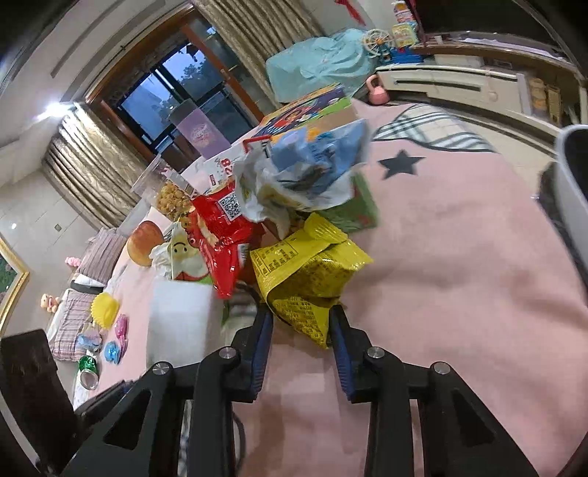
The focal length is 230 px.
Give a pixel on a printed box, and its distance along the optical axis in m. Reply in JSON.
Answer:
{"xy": [305, 110], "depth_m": 0.300}

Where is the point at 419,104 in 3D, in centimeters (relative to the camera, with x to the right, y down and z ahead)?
(18.2, -22.3, 25.0)

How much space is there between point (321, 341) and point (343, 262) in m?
0.04

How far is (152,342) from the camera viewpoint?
11.9 cm

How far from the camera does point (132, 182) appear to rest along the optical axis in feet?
6.48

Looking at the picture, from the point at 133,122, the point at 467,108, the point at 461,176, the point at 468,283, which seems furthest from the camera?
the point at 133,122

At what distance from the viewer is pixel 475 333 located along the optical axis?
0.263 ft

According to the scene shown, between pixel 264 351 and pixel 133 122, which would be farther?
pixel 133 122

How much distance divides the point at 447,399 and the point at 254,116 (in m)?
2.90

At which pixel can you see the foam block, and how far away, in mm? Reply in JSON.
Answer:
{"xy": [180, 316], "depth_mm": 126}

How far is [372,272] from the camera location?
0.452 feet

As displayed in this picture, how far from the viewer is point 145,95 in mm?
2403

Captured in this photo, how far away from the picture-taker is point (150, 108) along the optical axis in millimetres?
2582

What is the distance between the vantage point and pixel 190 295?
13.3 centimetres

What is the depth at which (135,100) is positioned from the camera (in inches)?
92.48

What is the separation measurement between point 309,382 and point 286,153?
0.12 meters

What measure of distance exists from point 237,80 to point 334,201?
9.226 feet

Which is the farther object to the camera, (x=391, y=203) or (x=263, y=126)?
(x=263, y=126)

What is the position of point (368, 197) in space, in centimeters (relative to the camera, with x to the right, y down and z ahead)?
(4.8, -3.8, 14.9)
